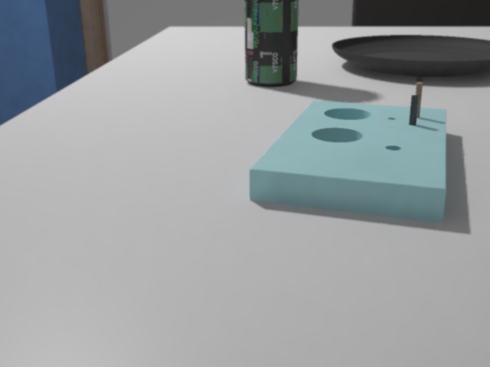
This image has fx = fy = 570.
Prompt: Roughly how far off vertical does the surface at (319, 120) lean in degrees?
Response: 90

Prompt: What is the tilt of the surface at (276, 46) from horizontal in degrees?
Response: 90

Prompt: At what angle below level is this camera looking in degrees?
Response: 22

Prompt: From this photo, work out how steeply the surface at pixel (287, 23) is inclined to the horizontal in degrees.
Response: 90

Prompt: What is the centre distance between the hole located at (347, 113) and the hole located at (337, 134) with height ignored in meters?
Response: 0.052

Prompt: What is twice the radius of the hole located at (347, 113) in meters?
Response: 0.033

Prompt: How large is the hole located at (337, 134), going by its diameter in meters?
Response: 0.032

